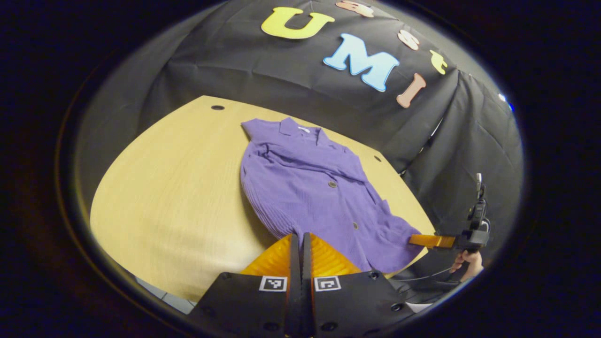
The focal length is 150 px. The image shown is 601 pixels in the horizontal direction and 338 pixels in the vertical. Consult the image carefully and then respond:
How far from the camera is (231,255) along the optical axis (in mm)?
177

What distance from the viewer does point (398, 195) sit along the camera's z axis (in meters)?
0.551

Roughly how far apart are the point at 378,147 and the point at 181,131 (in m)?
1.116

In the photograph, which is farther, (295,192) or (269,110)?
(269,110)

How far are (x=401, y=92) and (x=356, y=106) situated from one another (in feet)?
1.155

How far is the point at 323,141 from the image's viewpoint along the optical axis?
592mm

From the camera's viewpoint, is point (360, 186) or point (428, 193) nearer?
point (360, 186)

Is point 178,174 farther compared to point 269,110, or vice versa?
point 269,110

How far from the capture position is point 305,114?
30.39 inches

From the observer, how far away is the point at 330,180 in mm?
396

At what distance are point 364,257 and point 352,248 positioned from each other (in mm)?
35

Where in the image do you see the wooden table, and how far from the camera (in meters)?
[179,188], 0.218 meters

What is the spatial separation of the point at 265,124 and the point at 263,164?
0.236 metres

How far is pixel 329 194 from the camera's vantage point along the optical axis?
0.352 m

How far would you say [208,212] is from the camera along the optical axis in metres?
0.216

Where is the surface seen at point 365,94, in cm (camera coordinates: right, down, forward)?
(36.7, -49.2, 68.5)

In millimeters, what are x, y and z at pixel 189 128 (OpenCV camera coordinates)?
(-342, -150, 356)

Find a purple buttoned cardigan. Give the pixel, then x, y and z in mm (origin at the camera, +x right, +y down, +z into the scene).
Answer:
[309, 188], at (22, 43, 345)

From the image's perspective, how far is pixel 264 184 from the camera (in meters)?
0.306
